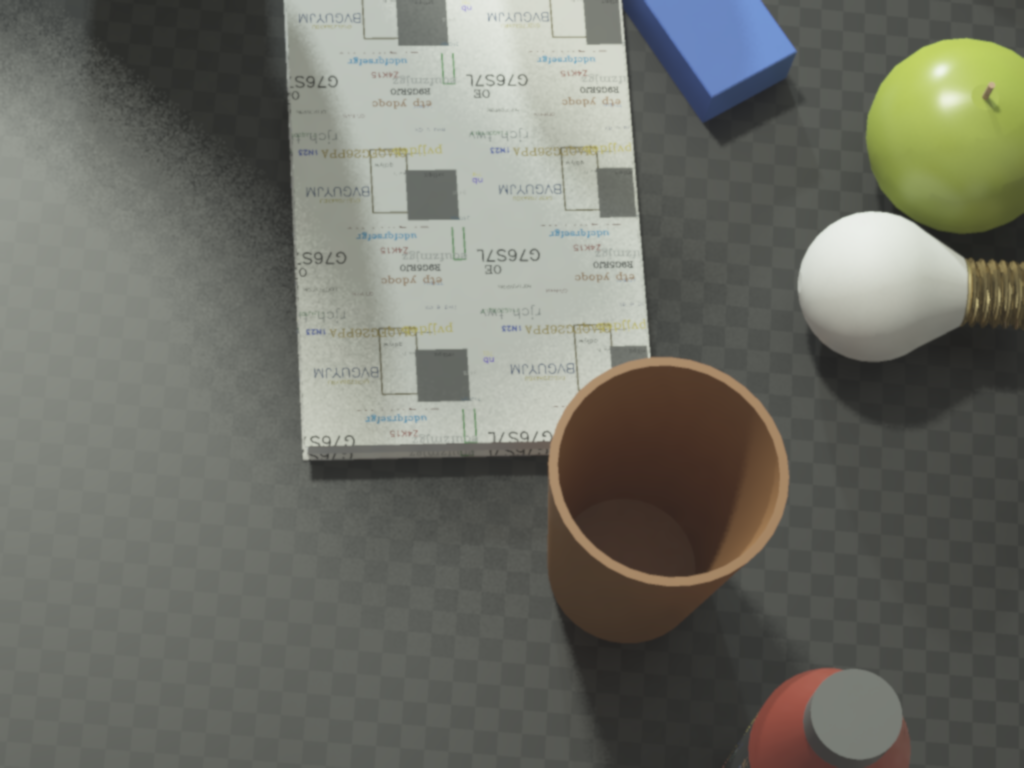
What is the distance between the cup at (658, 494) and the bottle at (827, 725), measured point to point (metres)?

approximately 0.166 m

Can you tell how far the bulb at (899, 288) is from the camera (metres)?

approximately 1.197 m

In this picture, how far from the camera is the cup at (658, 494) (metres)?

approximately 1.200 m

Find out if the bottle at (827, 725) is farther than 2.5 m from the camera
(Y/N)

N

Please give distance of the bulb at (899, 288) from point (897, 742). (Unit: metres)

approximately 0.190 m

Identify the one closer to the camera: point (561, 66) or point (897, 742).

point (897, 742)

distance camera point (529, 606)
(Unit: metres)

approximately 1.194 m

